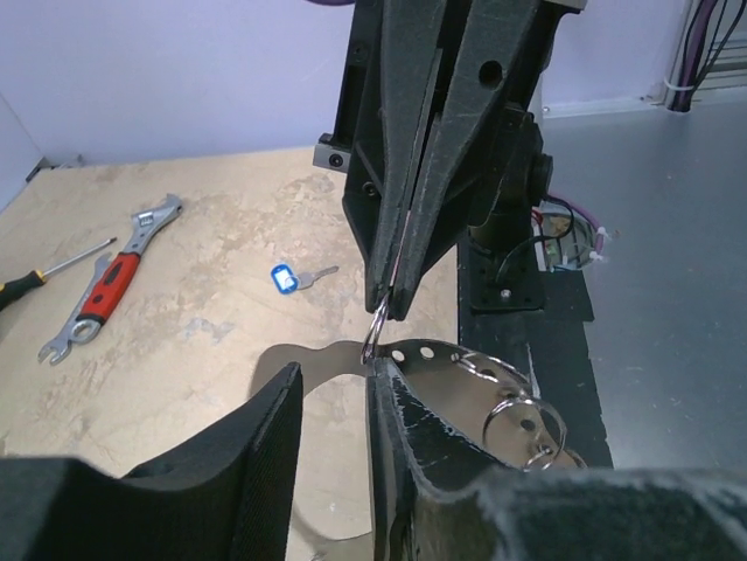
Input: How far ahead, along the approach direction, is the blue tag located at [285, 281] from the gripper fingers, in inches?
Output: Estimated 11.8 inches.
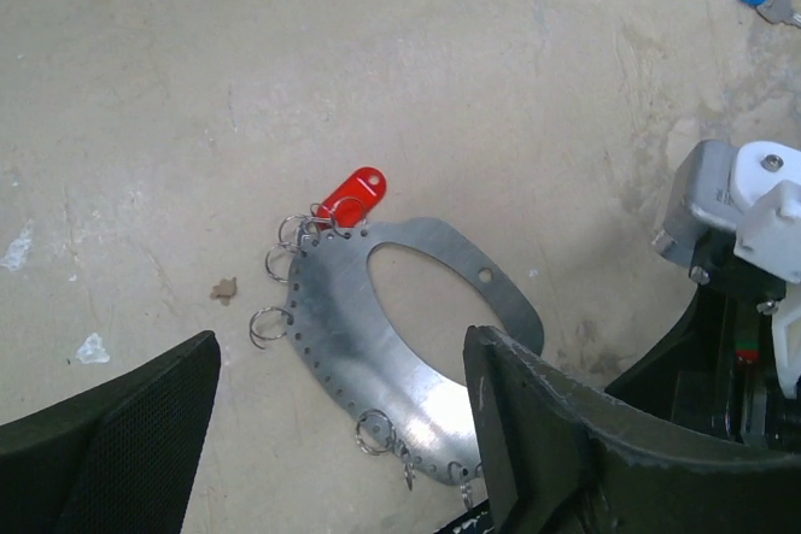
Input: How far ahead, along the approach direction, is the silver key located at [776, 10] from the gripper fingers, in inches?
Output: Estimated 10.7 inches.
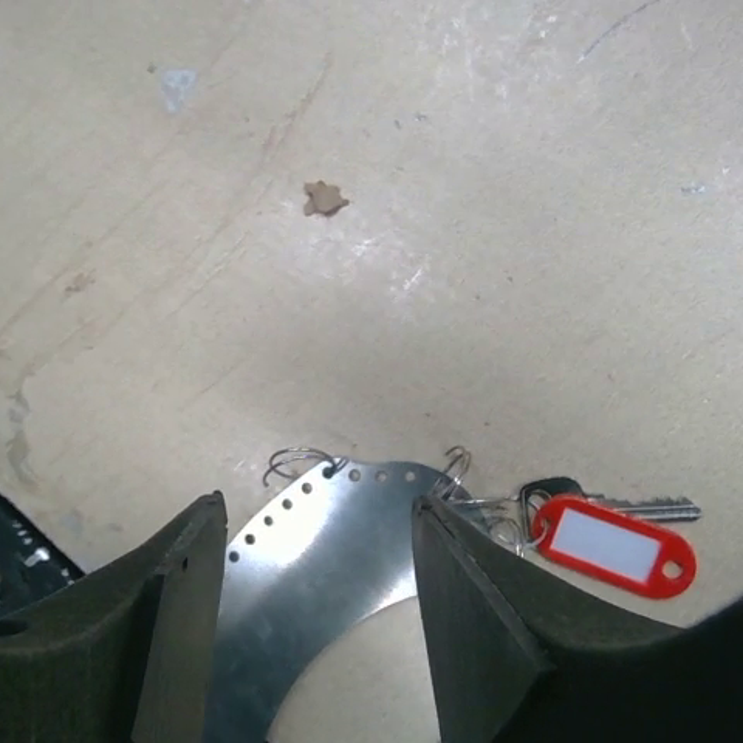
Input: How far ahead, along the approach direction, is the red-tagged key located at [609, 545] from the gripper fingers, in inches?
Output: Estimated 1.3 inches.
